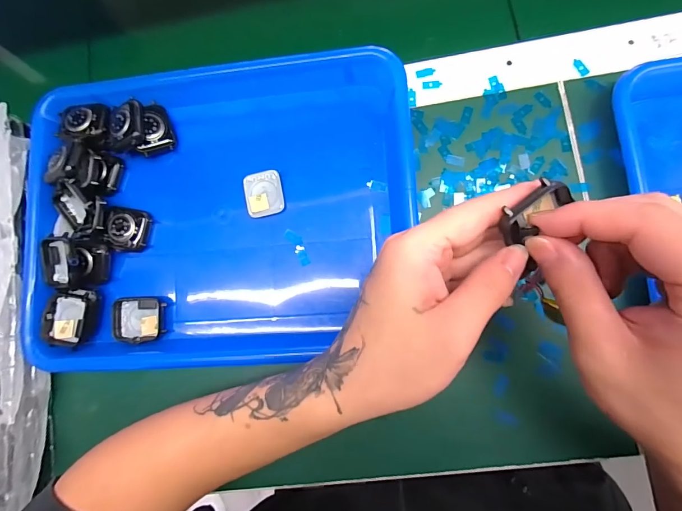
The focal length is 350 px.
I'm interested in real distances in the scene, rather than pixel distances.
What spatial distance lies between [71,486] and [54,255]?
18.7 cm

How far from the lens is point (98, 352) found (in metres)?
0.302

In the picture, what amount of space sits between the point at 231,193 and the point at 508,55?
0.272 metres

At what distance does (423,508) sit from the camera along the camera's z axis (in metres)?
0.295

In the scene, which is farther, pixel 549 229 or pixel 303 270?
pixel 303 270

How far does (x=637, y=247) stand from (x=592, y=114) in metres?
0.212

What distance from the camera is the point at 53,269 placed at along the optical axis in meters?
0.303

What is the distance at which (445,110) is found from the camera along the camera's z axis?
0.302 metres

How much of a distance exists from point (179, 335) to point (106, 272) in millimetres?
86

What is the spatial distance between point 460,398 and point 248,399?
180 mm

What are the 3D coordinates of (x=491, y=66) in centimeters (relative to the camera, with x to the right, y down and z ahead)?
(13.0, -16.4, 30.1)

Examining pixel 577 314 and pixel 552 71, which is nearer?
pixel 577 314

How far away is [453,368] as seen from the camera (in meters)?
0.157

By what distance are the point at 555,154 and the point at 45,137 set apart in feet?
1.452

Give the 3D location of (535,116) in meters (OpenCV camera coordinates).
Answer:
(0.164, -0.117, 0.292)

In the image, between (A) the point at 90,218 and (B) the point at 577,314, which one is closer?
(B) the point at 577,314

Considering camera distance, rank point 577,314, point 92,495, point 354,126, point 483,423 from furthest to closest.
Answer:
point 354,126 > point 483,423 > point 92,495 > point 577,314

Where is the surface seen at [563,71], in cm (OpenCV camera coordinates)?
(18.8, -15.6, 29.3)

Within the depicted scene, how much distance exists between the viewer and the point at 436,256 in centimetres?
16.3

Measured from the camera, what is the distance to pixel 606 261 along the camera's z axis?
0.552 feet

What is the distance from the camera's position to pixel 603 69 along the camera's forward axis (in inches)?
11.39

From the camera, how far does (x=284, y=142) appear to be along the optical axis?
1.054ft

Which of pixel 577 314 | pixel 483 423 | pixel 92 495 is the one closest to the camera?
pixel 577 314
